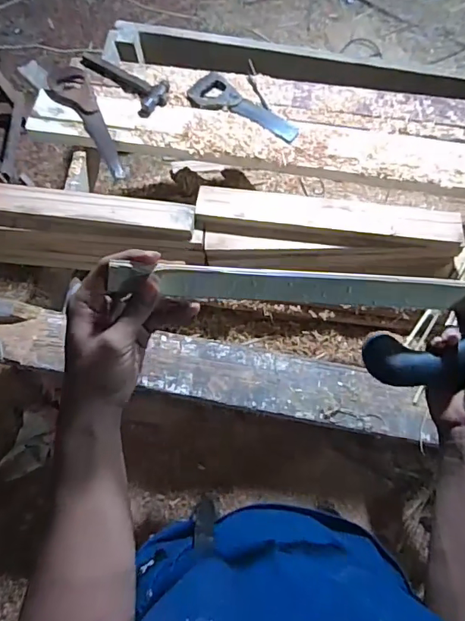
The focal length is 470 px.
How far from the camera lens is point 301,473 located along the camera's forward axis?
1486 millimetres

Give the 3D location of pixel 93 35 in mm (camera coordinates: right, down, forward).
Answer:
(-676, -1335, 2253)

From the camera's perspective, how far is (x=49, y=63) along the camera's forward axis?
203.2 cm

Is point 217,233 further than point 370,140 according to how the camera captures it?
No

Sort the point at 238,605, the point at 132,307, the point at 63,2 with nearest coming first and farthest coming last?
the point at 238,605
the point at 132,307
the point at 63,2

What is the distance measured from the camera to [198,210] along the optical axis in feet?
3.220

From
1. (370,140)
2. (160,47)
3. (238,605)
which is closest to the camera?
(238,605)

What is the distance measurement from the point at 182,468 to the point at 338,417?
70.0 cm

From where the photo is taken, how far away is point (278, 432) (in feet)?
4.919

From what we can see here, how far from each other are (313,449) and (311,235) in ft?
2.579

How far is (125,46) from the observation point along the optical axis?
4.687ft

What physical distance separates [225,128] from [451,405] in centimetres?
99.7

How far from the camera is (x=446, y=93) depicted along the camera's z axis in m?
1.358

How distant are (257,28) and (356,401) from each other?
1824 mm

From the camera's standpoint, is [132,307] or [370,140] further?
[370,140]

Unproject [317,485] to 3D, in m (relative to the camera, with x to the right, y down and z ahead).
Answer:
(0.270, 0.550, 1.477)

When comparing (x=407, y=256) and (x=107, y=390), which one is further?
(x=407, y=256)

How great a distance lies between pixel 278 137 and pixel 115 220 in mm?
502

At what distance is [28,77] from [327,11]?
1403 mm

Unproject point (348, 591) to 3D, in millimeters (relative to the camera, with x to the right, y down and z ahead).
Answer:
(90, 219, 366)

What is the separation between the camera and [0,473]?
1502 mm

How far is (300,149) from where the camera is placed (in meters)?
1.204

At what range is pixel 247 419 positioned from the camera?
4.937 feet
